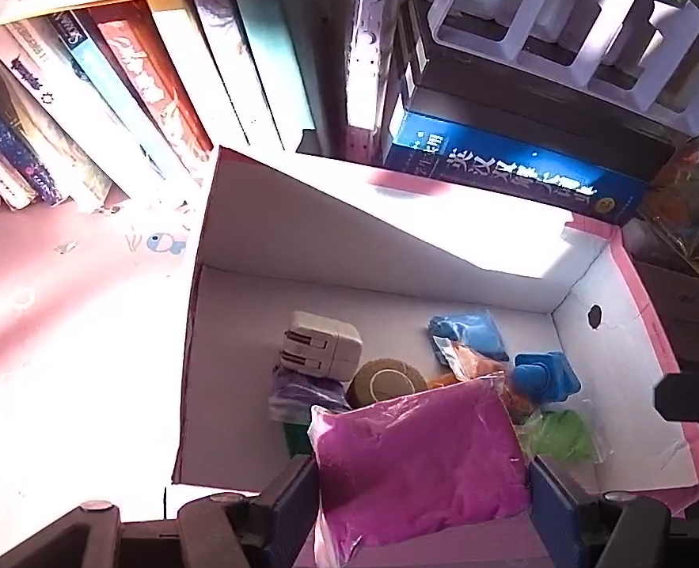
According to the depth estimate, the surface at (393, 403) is 15.3 cm from the camera.
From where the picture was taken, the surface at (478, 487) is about 13.8 cm away.
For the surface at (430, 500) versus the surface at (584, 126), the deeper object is the surface at (584, 126).
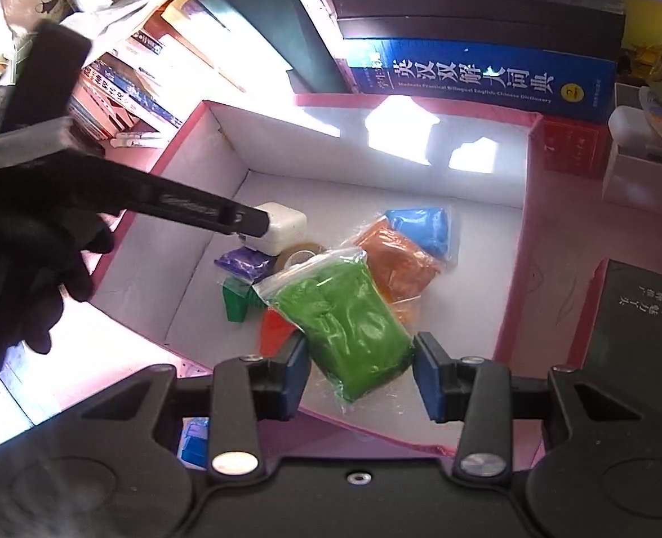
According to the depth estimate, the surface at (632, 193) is 26.0 cm from the camera.
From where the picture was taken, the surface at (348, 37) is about 29.3 cm away.
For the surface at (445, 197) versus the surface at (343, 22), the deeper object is the surface at (445, 197).
